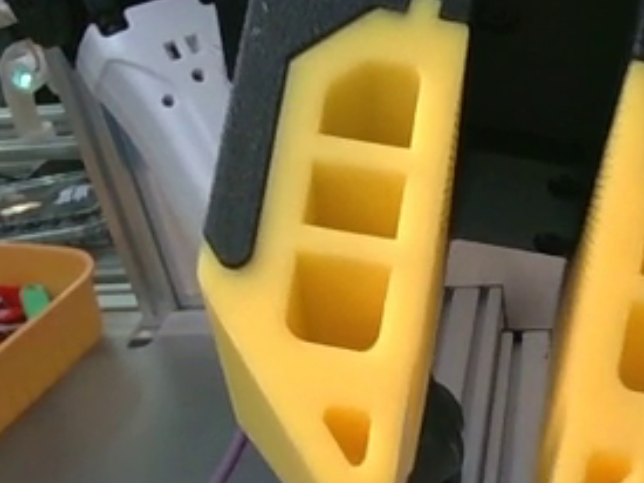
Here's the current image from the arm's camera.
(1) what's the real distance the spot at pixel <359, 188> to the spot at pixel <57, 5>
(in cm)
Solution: 35.0 cm
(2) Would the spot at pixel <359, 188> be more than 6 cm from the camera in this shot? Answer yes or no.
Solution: Yes
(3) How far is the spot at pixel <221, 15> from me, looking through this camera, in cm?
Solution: 15.0 cm
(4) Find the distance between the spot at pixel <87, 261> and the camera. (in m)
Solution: 0.784 m
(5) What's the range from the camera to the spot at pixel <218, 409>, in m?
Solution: 0.692 m
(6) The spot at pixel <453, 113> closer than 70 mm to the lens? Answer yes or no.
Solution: No
